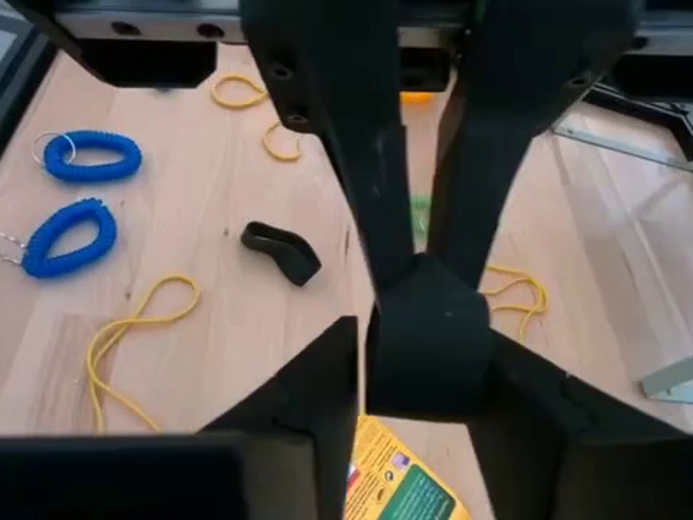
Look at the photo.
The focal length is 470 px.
I'm wondering how far the spot at pixel (340, 68) is from the yellow card pack at pixel (399, 484).
[A] 114 millimetres
[B] 54 millimetres
[C] 242 millimetres

[C] 242 millimetres

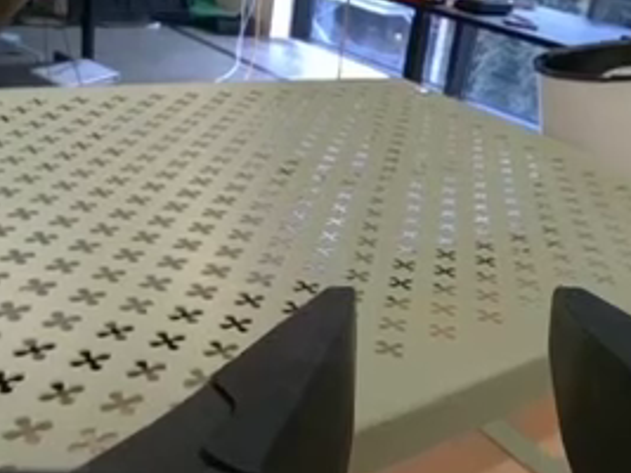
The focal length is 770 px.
I'm wondering how far the spot at pixel (606, 171) is from the spot at pixel (320, 242).
[A] 152 millimetres
[B] 33 millimetres
[C] 71 millimetres
[D] 16 millimetres

[A] 152 millimetres

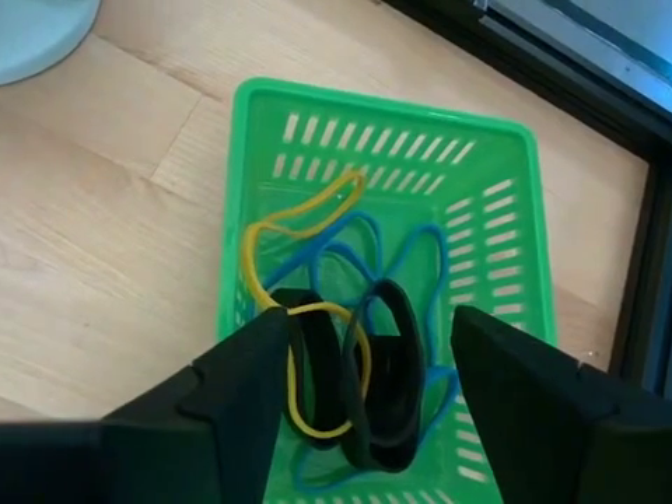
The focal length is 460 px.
I'm wondering how far the spot at pixel (73, 98) is from the green basket at pixel (506, 252).
[A] 98 millimetres
[B] 186 millimetres

[B] 186 millimetres

